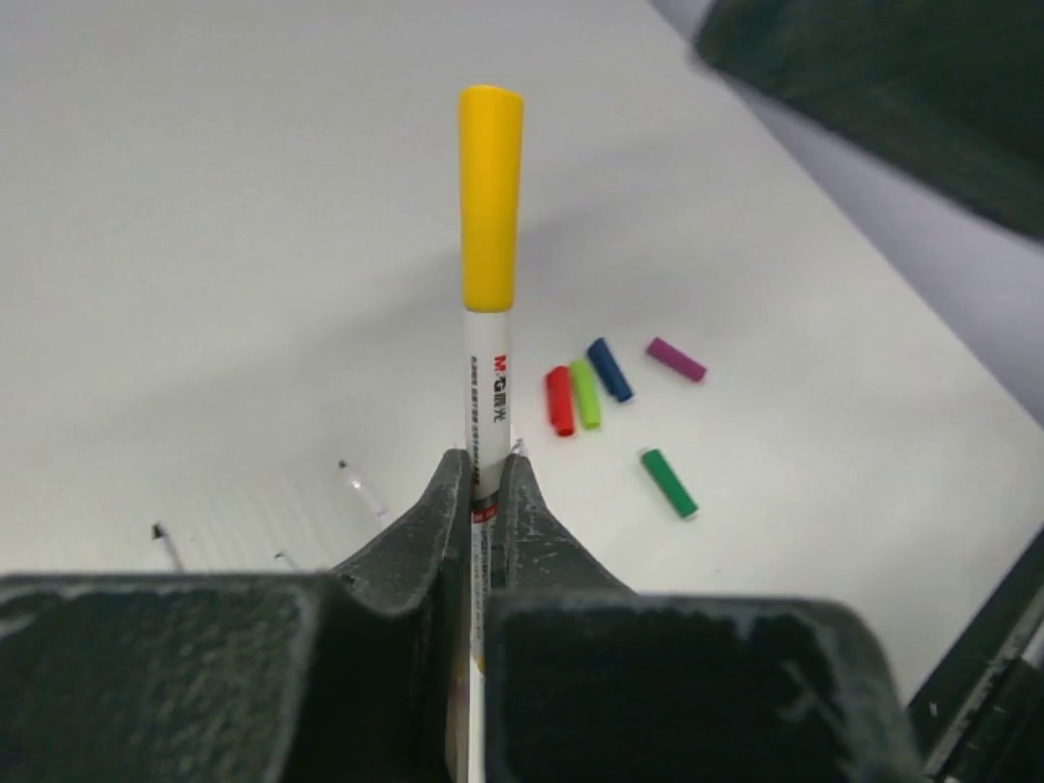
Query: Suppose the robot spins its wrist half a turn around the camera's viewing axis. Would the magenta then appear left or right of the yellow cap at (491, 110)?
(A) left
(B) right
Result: (A)
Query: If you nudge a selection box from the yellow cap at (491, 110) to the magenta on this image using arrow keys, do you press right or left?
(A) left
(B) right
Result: (B)
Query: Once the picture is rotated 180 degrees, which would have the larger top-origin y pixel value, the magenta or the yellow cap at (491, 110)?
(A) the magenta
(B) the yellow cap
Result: (B)
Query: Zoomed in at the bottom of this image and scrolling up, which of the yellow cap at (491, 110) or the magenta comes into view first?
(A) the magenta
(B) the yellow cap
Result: (A)
